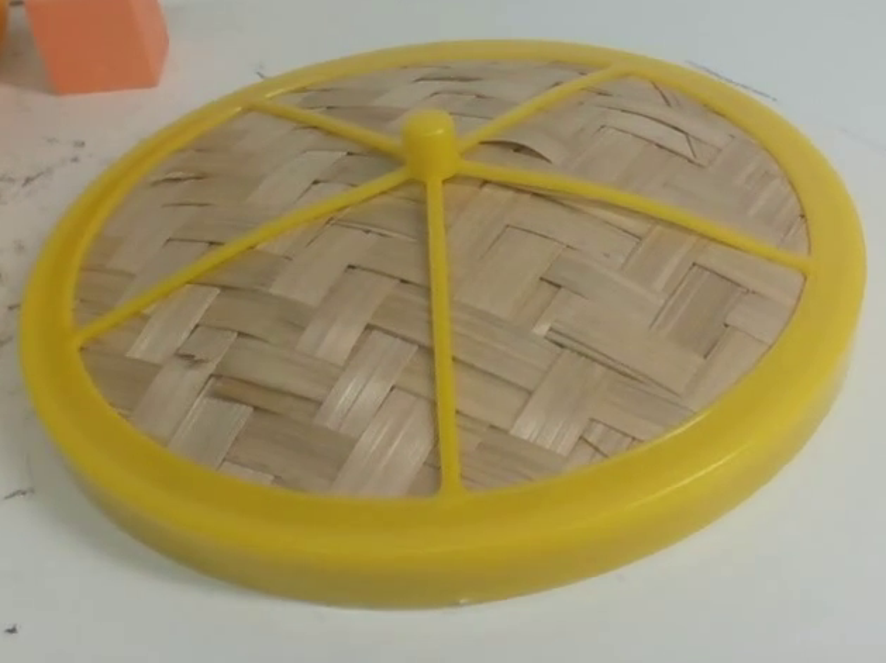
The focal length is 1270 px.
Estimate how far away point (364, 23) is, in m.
0.48
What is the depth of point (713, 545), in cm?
28.5
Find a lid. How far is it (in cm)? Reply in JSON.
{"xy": [441, 306], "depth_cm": 30.9}
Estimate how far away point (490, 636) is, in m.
0.27
